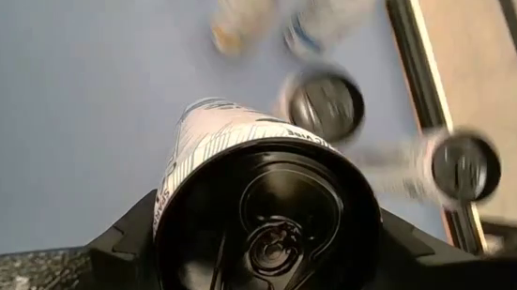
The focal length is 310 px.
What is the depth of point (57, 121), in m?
0.311
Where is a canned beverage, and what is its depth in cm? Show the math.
Pixel: (267, 225)
Endpoints: (155, 209), (378, 208)
Size in the image = sqrt((378 - 155)**2 + (209 - 208)**2) = 223 px
True size ~ 5.3 cm
Distance = focal length * true size / size in the image = 310 * 5.3 / 223 = 7.4 cm
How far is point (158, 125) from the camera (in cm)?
32.4
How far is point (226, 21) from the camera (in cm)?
28.2
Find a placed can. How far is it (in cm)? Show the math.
Pixel: (438, 169)
Endpoints: (418, 138), (434, 202)
Size in the image = sqrt((434 - 418)**2 + (202 - 138)**2) = 66 px
True size ~ 4.8 cm
Distance = focal length * true size / size in the image = 310 * 4.8 / 66 = 22.5 cm
